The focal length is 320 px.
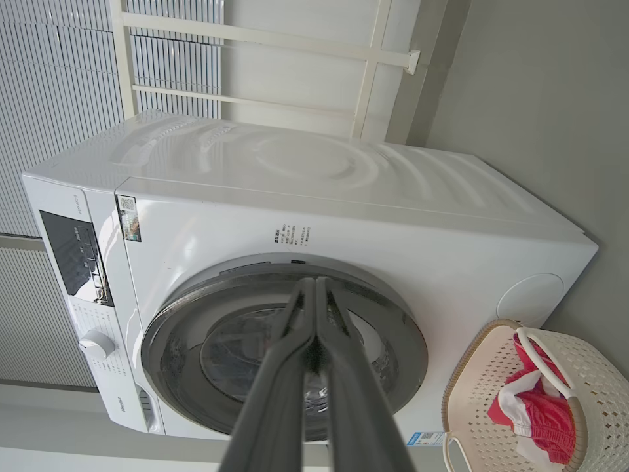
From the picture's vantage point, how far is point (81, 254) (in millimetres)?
448

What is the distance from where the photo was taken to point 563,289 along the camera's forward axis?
1.705 feet

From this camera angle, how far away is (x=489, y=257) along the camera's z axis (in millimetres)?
480

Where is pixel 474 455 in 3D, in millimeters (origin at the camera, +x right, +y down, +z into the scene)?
(297, 408, 565)

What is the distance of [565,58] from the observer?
0.638 meters

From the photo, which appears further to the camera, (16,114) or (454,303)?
(16,114)

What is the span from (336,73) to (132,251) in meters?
1.157

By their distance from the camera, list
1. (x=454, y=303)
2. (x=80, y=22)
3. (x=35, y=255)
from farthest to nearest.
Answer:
(x=35, y=255) > (x=80, y=22) > (x=454, y=303)

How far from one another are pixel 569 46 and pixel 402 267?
0.561 metres

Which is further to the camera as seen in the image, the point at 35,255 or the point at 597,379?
the point at 35,255

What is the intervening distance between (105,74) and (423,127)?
1.250 metres

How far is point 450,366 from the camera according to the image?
590 mm

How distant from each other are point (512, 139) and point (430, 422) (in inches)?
26.38

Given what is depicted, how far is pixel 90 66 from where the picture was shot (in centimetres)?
126.3

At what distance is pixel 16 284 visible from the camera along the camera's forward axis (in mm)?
1605

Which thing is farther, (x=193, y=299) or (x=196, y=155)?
(x=196, y=155)

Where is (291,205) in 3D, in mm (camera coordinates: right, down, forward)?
(-33, -41, 445)

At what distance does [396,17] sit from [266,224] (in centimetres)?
123.0

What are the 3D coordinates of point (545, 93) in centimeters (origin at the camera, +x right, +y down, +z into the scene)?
(47.3, -29.2, 68.2)

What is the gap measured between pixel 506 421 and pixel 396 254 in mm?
379

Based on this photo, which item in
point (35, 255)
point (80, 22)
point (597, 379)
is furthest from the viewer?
point (35, 255)

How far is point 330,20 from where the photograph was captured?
126.2 centimetres

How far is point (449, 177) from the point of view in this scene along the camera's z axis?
682 mm
